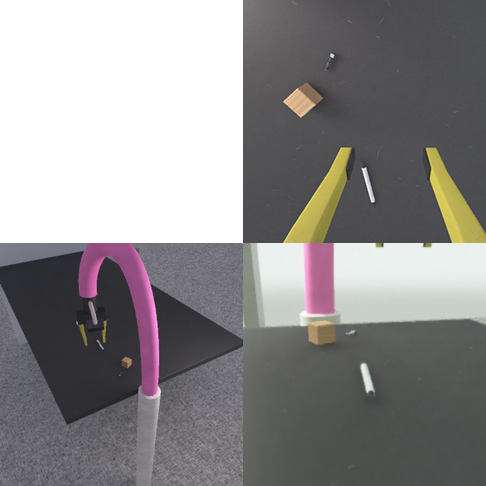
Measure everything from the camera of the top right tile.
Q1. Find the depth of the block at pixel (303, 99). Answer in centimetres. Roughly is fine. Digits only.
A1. 28

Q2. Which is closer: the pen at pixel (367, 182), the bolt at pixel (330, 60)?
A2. bolt

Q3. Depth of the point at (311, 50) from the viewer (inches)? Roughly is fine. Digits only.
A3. 11

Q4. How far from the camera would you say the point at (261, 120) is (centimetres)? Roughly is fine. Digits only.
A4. 35

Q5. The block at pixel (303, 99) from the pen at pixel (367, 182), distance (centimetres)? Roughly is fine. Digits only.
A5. 20

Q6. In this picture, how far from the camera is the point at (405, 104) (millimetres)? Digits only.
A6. 298

